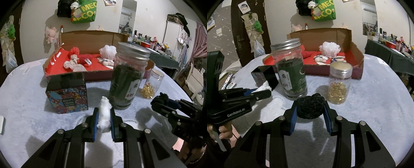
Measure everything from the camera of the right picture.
### What is the direct line distance between the black fuzzy ball at [310, 107] and the spot at [329, 37]? Give it in centimeters. Format: JSON
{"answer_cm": 40.3}

### How far back from the lens is the black fuzzy ball at [310, 107]? Give it in centimeters. Format: JSON
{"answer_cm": 10.1}

### Camera distance of the spot at [346, 50]? Give it in centimeters. Format: JSON
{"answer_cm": 38.4}

### Compared to the spot at [248, 122], how much farther from the lens is the spot at [347, 45]? Give it in centimeters. Format: JSON
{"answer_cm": 23.6}

### dist the spot at [356, 106] to the spot at [279, 45]? Give it in centimeters. Format: JSON
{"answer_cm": 18.2}

